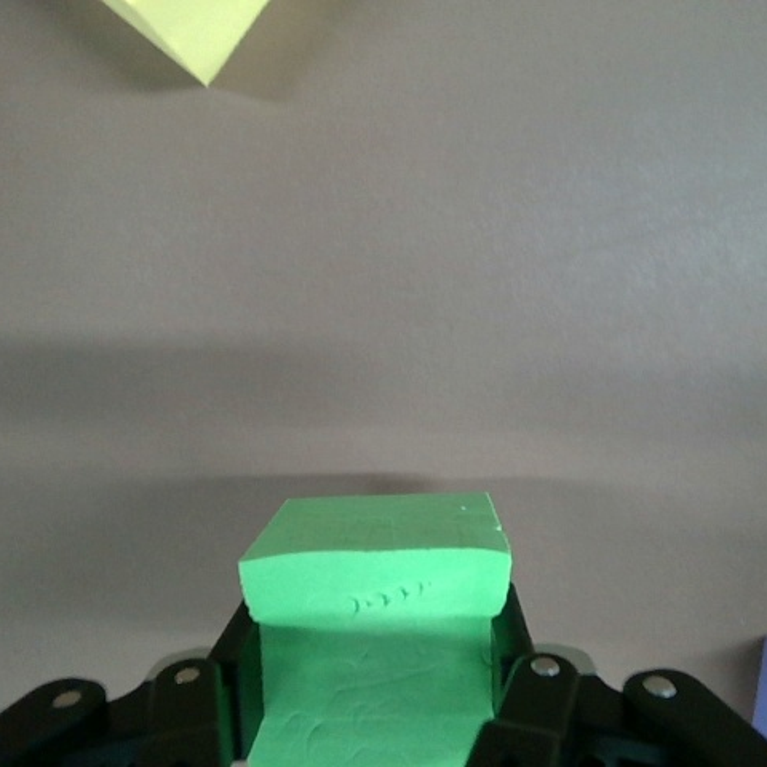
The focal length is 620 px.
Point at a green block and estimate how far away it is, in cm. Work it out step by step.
Location: (374, 592)
Endpoints: (262, 630), (489, 630)
Size in the image = 489 - 262 = 227 px
True size ≈ 5.0 cm
Depth = focal length × true size / size in the image = 620 × 5.0 / 227 = 13.7 cm
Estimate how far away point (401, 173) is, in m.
0.23
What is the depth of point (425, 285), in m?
0.23
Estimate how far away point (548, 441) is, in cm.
24.2
